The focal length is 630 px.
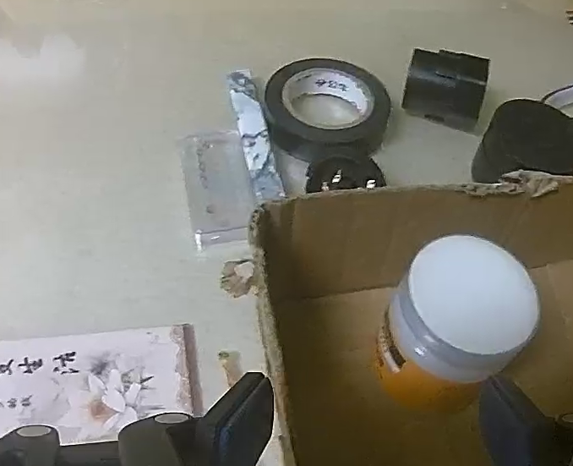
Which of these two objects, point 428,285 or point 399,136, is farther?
point 399,136

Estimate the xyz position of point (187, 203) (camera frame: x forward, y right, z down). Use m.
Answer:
(0.313, -0.050, -0.015)

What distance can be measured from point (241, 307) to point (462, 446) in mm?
117

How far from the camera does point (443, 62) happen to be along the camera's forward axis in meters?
0.344

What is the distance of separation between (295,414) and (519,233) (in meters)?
0.129

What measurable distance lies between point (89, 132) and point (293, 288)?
15.9cm

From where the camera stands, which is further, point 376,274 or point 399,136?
point 399,136

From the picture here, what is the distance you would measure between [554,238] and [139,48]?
279 millimetres

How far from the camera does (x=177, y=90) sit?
37.0 cm

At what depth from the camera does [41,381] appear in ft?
0.843

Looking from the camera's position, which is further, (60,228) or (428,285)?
(60,228)

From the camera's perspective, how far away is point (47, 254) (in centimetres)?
29.7

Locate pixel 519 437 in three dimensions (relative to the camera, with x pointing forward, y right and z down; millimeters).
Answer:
(101, 40, 36)

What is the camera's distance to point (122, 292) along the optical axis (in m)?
0.288

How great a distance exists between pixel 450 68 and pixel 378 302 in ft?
0.481

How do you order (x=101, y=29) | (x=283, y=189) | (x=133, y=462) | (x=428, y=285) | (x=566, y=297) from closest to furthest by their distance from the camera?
(x=133, y=462)
(x=428, y=285)
(x=566, y=297)
(x=283, y=189)
(x=101, y=29)

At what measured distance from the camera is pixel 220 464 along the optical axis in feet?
0.339

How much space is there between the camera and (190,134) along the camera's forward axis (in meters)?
0.350

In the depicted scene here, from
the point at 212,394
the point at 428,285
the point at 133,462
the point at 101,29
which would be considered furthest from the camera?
the point at 101,29

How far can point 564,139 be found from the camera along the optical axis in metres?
0.311

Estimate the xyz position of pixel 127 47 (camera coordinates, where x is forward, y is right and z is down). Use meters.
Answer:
(0.391, -0.107, -0.120)

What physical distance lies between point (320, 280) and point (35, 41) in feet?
0.885

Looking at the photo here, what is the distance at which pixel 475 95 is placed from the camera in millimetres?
338
